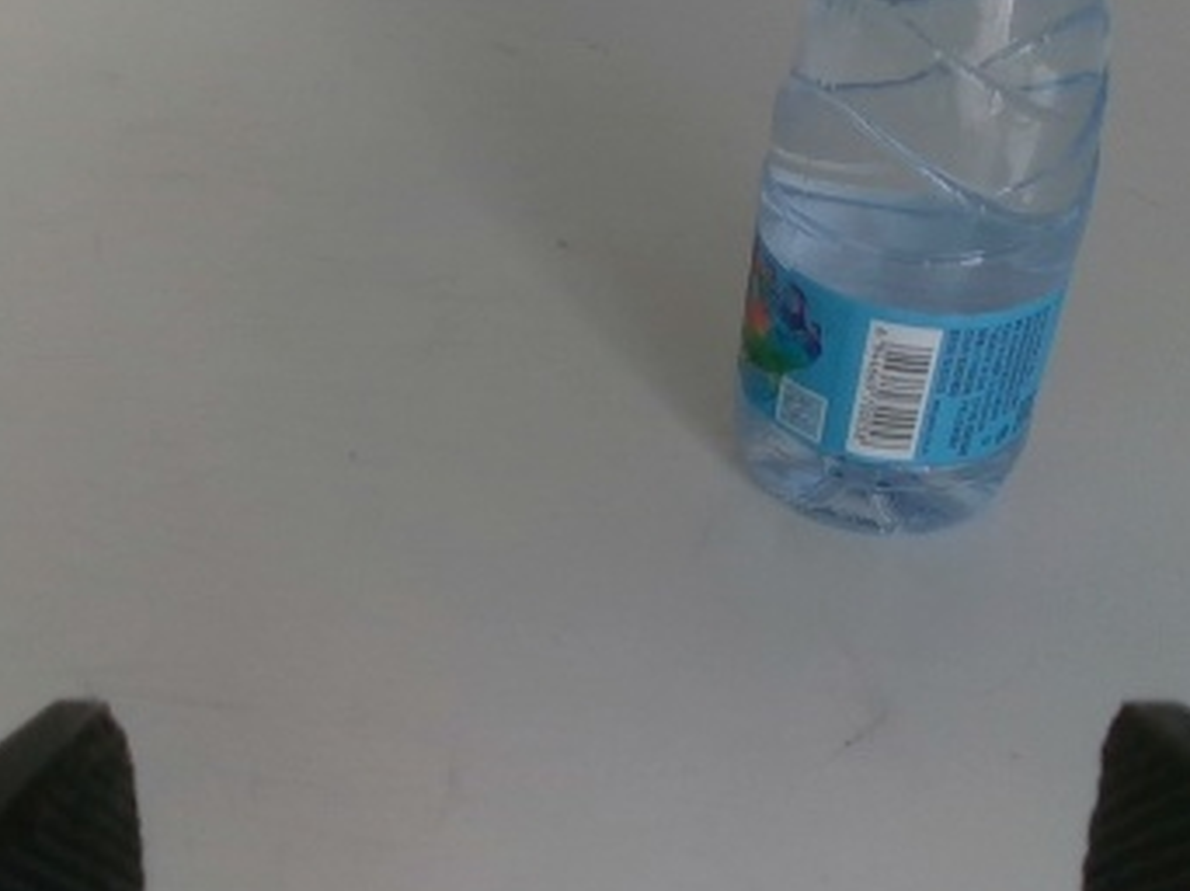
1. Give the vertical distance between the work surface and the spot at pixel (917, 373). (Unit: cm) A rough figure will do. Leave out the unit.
5
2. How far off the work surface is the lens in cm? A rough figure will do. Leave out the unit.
22
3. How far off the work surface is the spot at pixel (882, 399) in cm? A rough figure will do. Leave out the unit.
4
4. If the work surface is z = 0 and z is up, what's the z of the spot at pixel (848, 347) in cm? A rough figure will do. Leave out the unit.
5
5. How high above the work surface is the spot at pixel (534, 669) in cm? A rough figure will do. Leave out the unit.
0
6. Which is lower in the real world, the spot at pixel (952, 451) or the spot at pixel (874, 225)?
spot at pixel (952, 451)
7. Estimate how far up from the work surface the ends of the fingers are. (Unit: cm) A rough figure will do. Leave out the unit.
13
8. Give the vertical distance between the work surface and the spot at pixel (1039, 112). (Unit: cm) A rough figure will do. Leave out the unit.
10
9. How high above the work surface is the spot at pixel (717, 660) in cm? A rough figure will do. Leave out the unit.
0
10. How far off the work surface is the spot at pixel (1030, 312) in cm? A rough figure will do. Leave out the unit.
6
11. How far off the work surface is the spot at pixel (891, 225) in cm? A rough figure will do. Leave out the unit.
8
